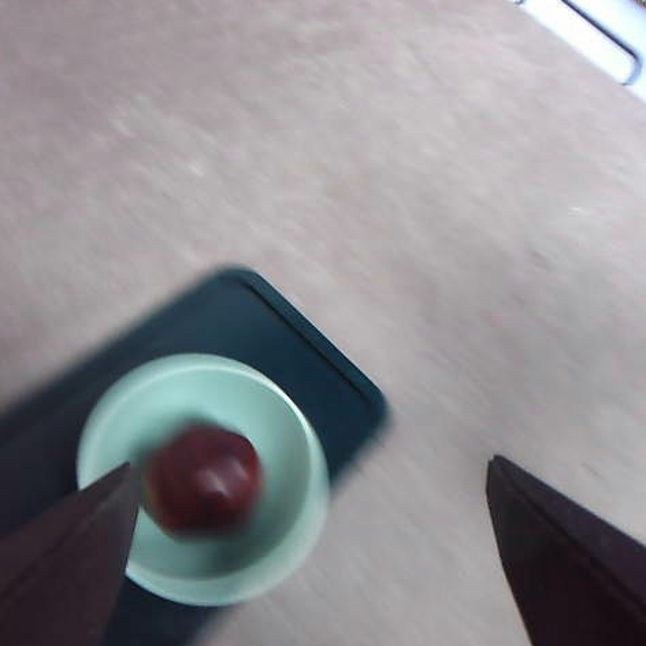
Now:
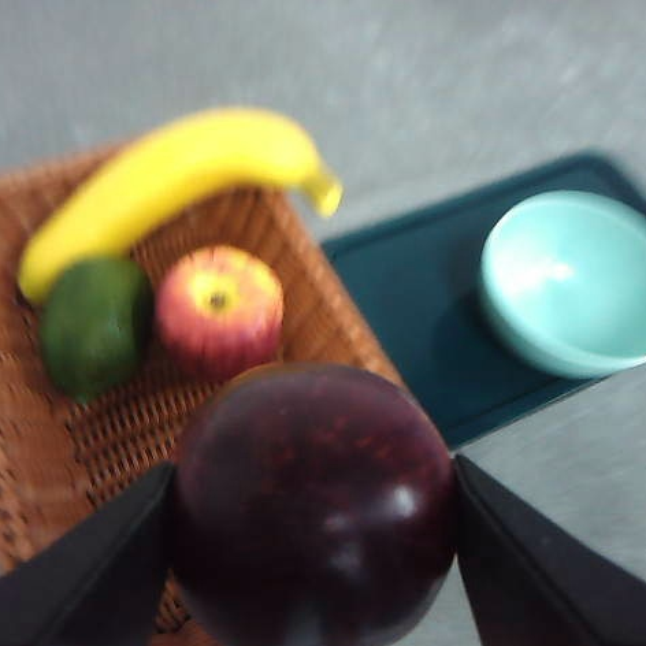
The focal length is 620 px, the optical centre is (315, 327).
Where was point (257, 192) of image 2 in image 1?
out of view
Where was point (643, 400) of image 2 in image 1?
[313, 561]
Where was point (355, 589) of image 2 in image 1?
moved
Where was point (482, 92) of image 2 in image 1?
[96, 213]
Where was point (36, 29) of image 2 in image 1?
out of view
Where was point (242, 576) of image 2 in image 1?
moved
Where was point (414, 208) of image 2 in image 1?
[19, 392]
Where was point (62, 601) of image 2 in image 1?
on the gripper
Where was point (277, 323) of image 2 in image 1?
out of view
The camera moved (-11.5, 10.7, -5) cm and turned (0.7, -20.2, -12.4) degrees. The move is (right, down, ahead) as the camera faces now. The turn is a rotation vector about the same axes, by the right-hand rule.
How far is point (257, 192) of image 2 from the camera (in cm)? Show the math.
Match in image 1: out of view, so can't triangulate
Depth ≈ 37.3 cm
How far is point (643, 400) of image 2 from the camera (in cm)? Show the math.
Match in image 1: (313, 561)
Lens distortion: small
With the camera's turn undone = (313, 561) rotated by (-0.7, 20.2, 12.4) degrees = (484, 600)
Parallax in y = 600 - 400 = 200 px
Pixels from centre = 600 - 327 = 273 px
Depth = (focal length · move down - pixels from centre · move ahead) / parallax = (620 · 10.7 - 273 · (-5)) / 200 = (6634 - (-1365)) / 200 = 7999 / 200 = 40.0 cm
